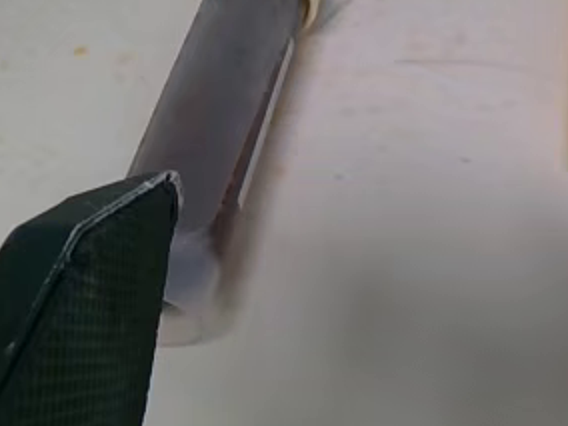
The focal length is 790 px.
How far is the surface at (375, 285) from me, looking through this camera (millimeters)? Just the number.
193
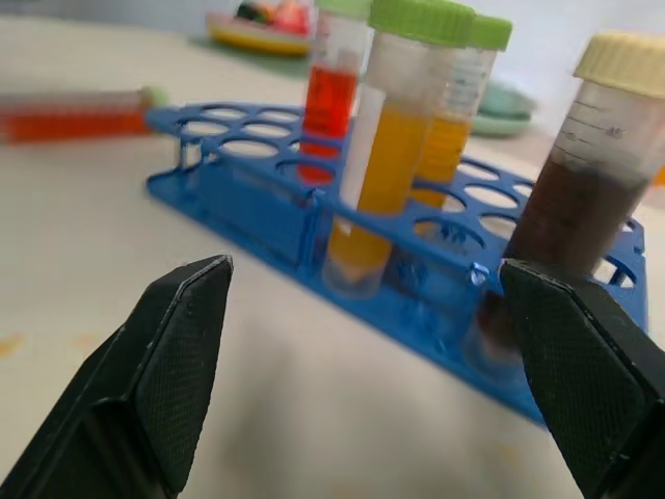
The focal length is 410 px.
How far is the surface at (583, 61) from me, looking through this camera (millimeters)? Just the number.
109
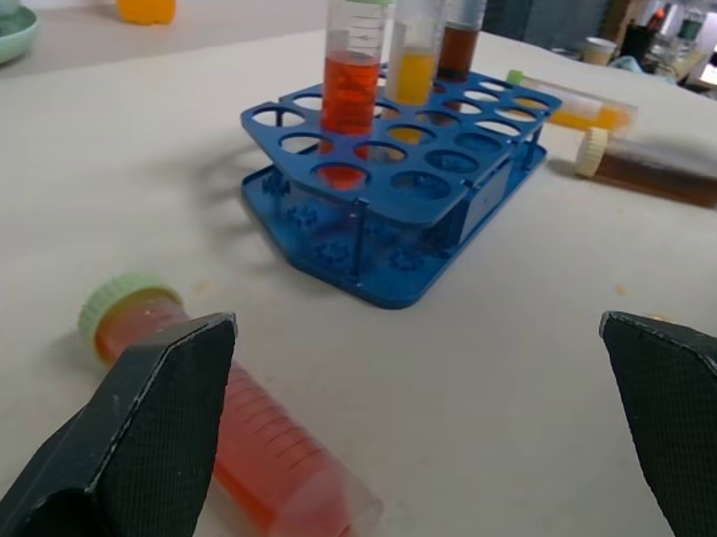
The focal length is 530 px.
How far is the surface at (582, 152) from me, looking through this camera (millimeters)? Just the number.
386
